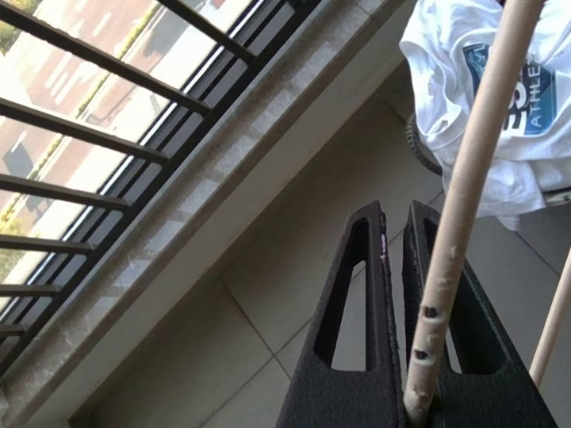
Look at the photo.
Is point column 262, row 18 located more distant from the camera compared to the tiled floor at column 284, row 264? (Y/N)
N
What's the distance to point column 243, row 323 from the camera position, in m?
around 1.331 meters
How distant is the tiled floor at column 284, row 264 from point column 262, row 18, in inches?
around 22.5 inches
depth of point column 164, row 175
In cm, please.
around 107.9 centimeters
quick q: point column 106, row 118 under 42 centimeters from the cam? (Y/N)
N
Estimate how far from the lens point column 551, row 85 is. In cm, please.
around 65.7 centimeters
